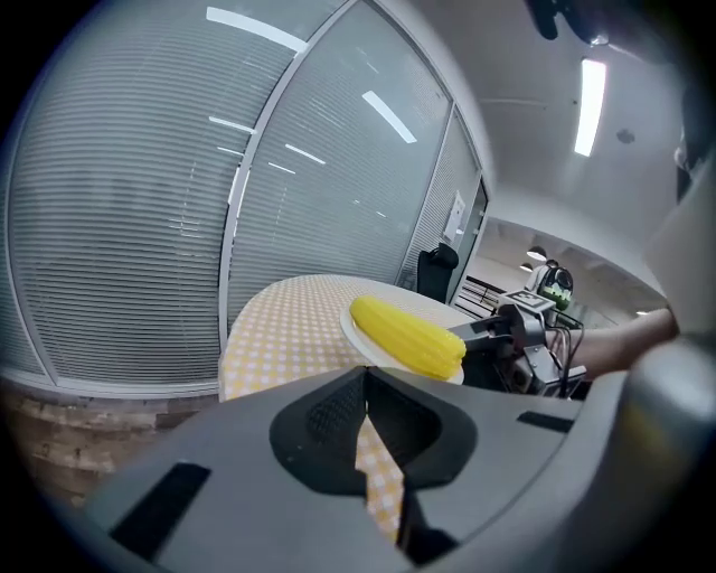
**Question:** Say the depth of the surface at (x=461, y=257).
**Answer:** 2339 millimetres

**Question:** Depth to the surface at (x=430, y=151), please.
**Answer:** 943 millimetres

**Question:** From the camera, how far is the surface at (x=479, y=160)?
**Answer:** 1450 millimetres

**Question:** I need to know which of the surface at (x=305, y=274) and the surface at (x=503, y=245) is farther from the camera.
**Answer:** The surface at (x=503, y=245)

**Question:** Need depth of the surface at (x=254, y=215) from the camera.
**Answer:** 532 millimetres

**Question:** How much distance separates the camera from the surface at (x=324, y=316)?
**Answer:** 364 millimetres

**Question:** How far is the surface at (x=254, y=215) away from the surface at (x=503, y=245)?
**Answer:** 3917 millimetres

